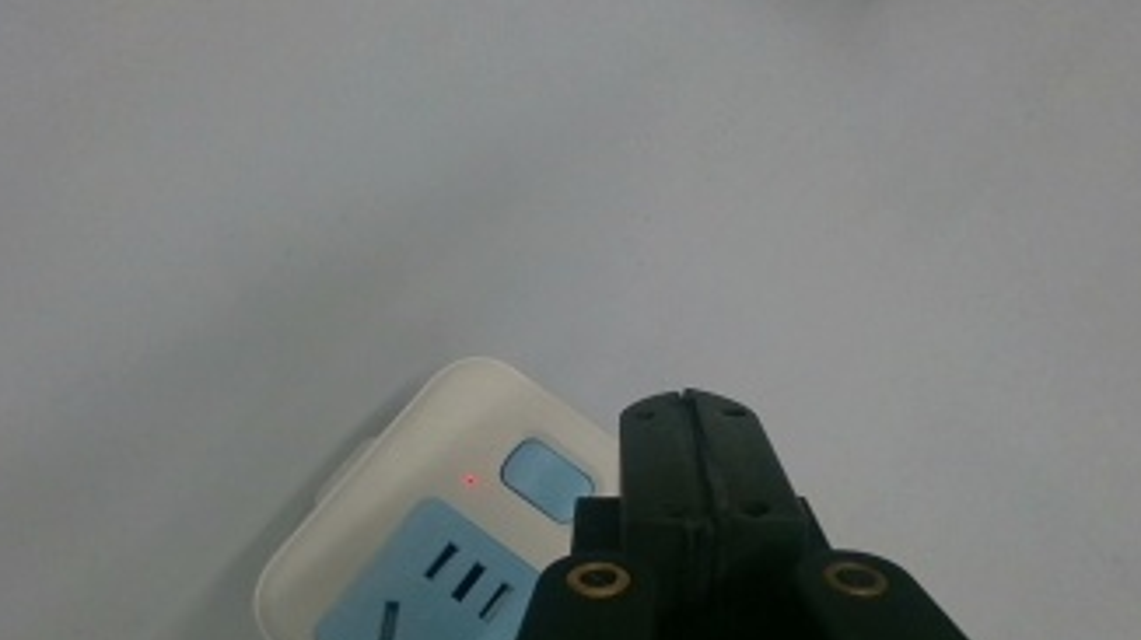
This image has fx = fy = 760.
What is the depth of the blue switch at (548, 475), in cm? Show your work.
Real size ≈ 1.1 cm
Opposite edges: (529, 502), (563, 457)
Apparent size = √((563 − 529)² + (502 − 457)²) = 56 px
Distance from the camera = focal length × real size ÷ apparent size = 760 × 1.1 ÷ 56 = 14.9 cm
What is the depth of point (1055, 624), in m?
0.19
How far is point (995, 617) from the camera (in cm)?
18.8
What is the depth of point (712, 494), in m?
0.08
